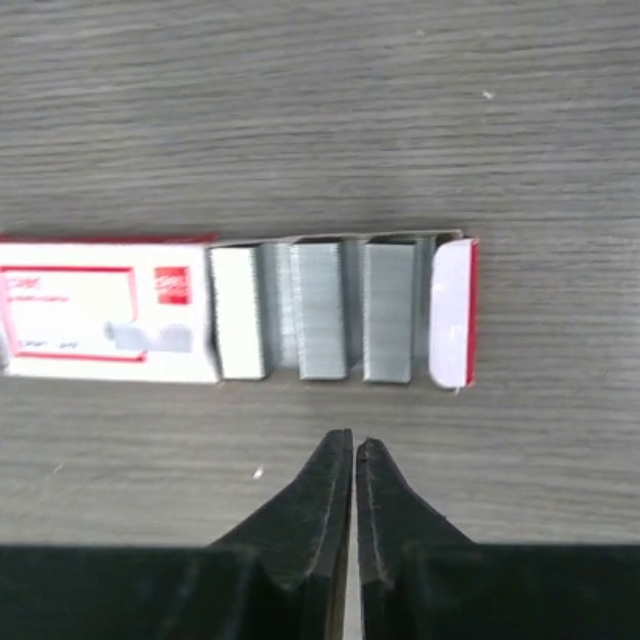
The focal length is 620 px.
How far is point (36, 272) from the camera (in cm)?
16.6
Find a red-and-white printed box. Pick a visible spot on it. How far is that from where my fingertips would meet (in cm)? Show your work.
Where the fingertips would meet: pixel (351, 450), depth ≈ 14.9 cm
Red-and-white printed box: pixel (115, 309), depth ≈ 16.5 cm
Forward = object depth - fingertip depth = 16.5 - 14.9 = 1.6 cm
Right of the fingertips ≈ -6.4 cm
Down from the fingertips ≈ -3.6 cm
Distance = √(forward² + right² + down²) = √(1.6² + (-6.4)² + (-3.6)²) = 7.5 cm
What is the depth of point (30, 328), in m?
0.172
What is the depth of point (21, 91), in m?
0.162
